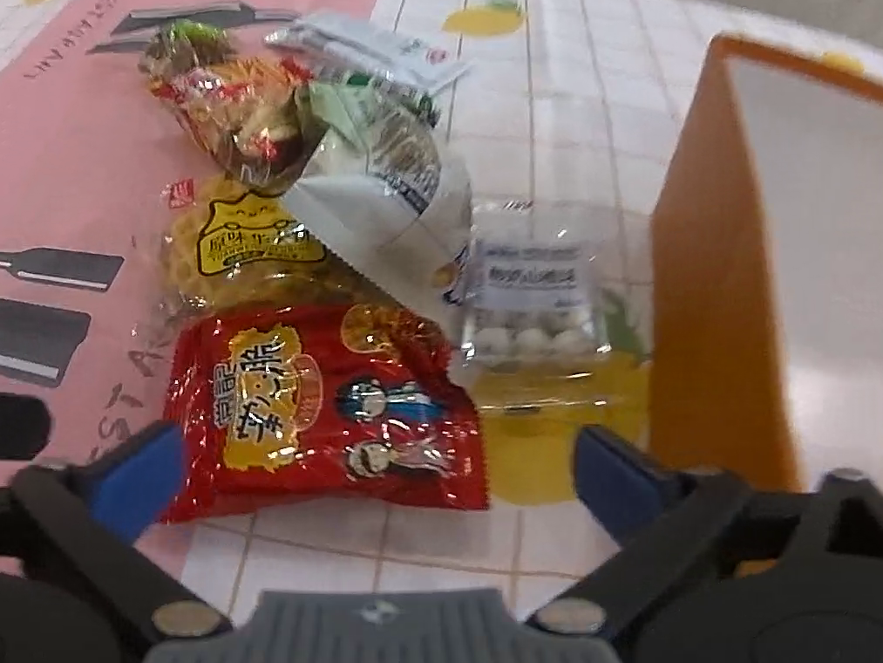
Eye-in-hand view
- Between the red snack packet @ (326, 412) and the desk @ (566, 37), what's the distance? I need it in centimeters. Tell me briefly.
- About 36 cm.
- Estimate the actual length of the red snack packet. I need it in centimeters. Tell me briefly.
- Roughly 12 cm.
